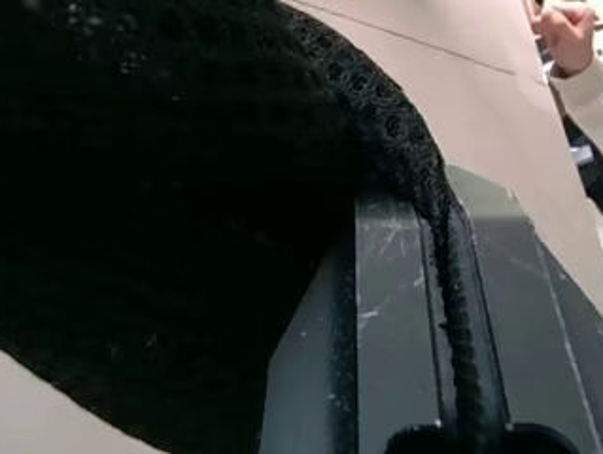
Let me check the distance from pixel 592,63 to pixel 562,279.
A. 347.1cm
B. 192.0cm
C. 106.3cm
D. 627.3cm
C. 106.3cm
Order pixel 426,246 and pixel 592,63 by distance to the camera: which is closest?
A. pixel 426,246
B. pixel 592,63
A. pixel 426,246
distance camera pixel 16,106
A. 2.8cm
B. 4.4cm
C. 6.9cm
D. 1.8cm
C. 6.9cm
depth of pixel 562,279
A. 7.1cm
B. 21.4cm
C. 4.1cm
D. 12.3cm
A. 7.1cm
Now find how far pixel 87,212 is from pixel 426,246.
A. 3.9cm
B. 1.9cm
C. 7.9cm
A. 3.9cm
